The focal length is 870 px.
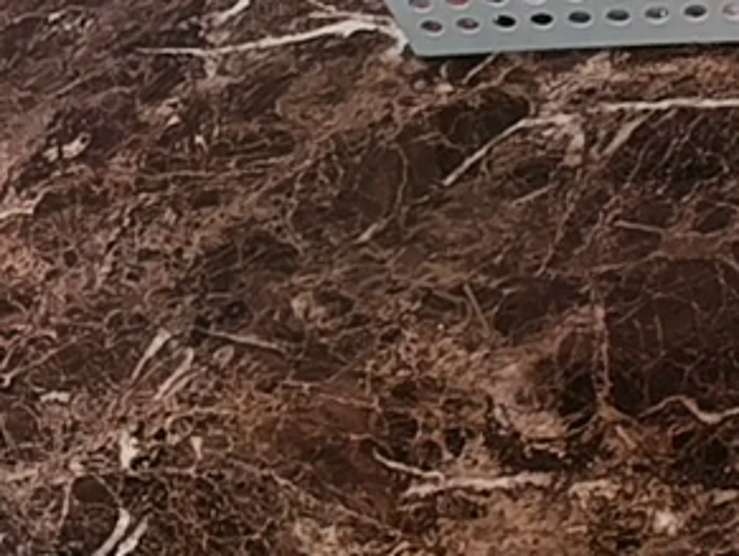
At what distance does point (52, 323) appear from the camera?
0.364 metres

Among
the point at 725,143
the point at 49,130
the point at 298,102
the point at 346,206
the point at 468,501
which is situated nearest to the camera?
the point at 468,501

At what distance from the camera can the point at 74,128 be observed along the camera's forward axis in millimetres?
415

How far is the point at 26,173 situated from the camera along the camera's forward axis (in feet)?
1.355

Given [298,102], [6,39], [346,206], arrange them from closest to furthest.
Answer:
[346,206] → [298,102] → [6,39]

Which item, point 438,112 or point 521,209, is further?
point 438,112

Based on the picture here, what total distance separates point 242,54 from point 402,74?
0.085 m

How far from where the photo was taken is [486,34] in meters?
0.333

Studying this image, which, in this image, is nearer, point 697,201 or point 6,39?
point 697,201

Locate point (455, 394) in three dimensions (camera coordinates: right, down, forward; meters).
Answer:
(0.029, 0.039, 0.292)

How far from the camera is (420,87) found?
1.160 ft

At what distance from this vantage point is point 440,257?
31.6 cm

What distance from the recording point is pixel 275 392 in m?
0.314

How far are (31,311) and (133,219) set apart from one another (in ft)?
0.206

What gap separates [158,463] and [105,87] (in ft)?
0.668

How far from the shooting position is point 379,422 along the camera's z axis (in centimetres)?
29.6

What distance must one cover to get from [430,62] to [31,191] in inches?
8.03

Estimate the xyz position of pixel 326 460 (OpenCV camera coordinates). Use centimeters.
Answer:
(-1.5, 6.3, 29.6)

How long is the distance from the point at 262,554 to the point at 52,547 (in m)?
0.092

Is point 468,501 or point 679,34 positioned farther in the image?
point 679,34

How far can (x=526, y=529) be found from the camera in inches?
10.40

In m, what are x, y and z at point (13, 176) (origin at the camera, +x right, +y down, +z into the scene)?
(-0.181, -0.050, 0.415)

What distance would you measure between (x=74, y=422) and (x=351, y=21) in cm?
21.3
